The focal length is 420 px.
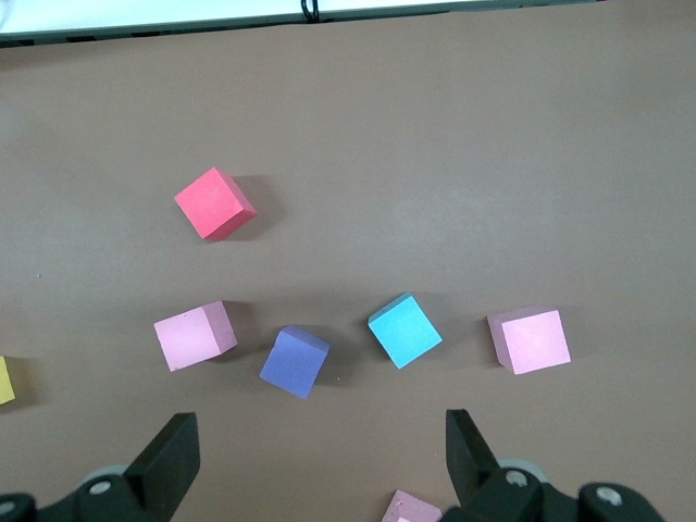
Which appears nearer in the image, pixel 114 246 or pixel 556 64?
pixel 556 64

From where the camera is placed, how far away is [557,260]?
51.1cm

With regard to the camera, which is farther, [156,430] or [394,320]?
[156,430]

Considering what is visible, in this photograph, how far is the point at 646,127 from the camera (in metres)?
0.504

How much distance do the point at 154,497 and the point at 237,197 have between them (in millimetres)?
398

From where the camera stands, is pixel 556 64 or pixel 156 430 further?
pixel 156 430

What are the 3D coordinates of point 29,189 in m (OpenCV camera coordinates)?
(-0.423, -0.096, 0.550)

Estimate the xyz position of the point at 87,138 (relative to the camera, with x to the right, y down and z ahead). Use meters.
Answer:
(-0.344, -0.162, 0.545)

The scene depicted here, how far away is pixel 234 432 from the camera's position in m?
0.537

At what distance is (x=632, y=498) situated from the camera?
0.307 feet

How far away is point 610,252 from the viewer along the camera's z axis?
507 mm

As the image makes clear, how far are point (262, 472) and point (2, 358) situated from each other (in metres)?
0.375

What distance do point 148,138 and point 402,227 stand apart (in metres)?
0.347

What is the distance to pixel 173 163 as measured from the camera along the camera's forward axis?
0.539 m

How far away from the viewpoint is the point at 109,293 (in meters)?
0.545

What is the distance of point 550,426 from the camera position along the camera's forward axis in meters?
0.513

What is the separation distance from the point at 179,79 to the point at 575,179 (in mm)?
512

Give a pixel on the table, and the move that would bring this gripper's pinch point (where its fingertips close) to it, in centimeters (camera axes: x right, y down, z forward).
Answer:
[319,436], offset (-2.9, 16.0, 36.7)
